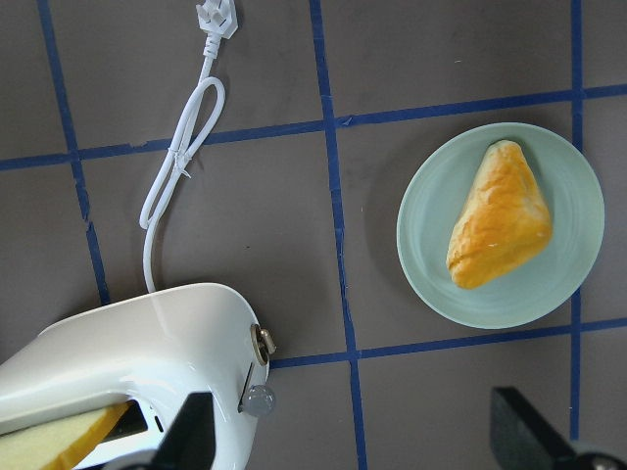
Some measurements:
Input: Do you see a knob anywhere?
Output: yes
